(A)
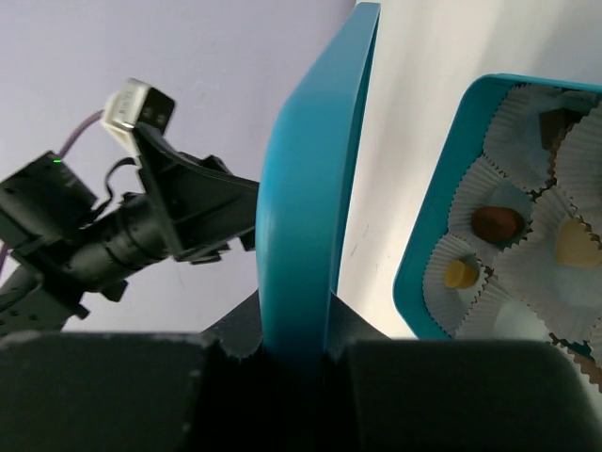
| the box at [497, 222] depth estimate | 253 mm |
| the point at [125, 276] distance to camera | 310 mm |
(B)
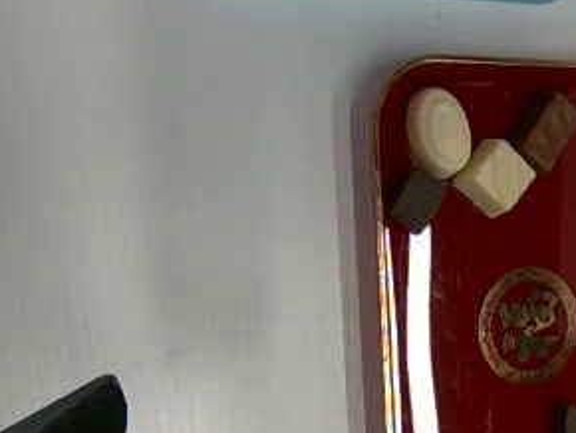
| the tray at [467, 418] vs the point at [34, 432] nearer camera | The point at [34, 432] |
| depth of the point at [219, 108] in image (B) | 322 mm |
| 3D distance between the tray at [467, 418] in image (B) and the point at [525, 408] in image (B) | 31 mm |
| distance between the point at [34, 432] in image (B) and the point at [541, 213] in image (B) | 289 mm |
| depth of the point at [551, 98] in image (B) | 343 mm |
